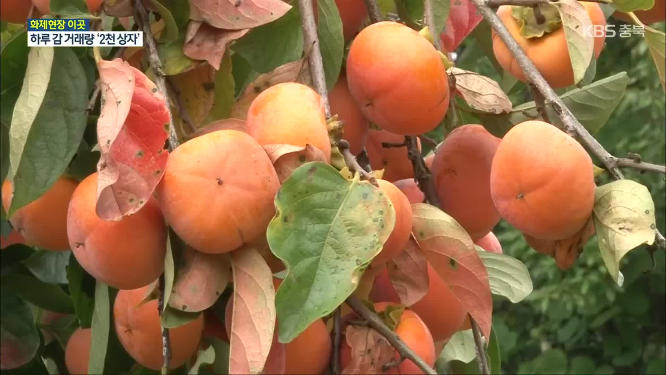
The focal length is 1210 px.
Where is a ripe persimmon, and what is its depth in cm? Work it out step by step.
Pixel: (218, 191)
Opposite edges: (197, 249), (241, 131)
Apparent size = sqrt((241 - 197)**2 + (249 - 131)**2) = 126 px
Actual size ~ 6.8 cm
Depth = focal length * actual size / apparent size = 1210 * 6.8 / 126 = 65.3 cm
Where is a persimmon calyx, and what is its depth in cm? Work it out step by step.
Pixel: (537, 19)
Opposite edges: (513, 17), (561, 20)
Apparent size = sqrt((561 - 513)**2 + (20 - 17)**2) = 48 px
Actual size ~ 3.2 cm
Depth = focal length * actual size / apparent size = 1210 * 3.2 / 48 = 80.7 cm
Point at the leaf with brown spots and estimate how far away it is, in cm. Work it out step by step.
Pixel: (128, 140)
Opposite edges: (126, 215), (131, 67)
Apparent size = sqrt((131 - 126)**2 + (215 - 67)**2) = 148 px
Actual size ~ 8.2 cm
Depth = focal length * actual size / apparent size = 1210 * 8.2 / 148 = 67.0 cm
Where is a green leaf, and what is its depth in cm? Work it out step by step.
Pixel: (324, 241)
Opposite edges: (290, 341), (343, 178)
Apparent size = sqrt((343 - 290)**2 + (341 - 178)**2) = 171 px
Actual size ~ 9.2 cm
Depth = focal length * actual size / apparent size = 1210 * 9.2 / 171 = 65.1 cm
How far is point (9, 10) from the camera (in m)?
0.862
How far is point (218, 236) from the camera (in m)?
0.660
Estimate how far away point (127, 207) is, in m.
0.657
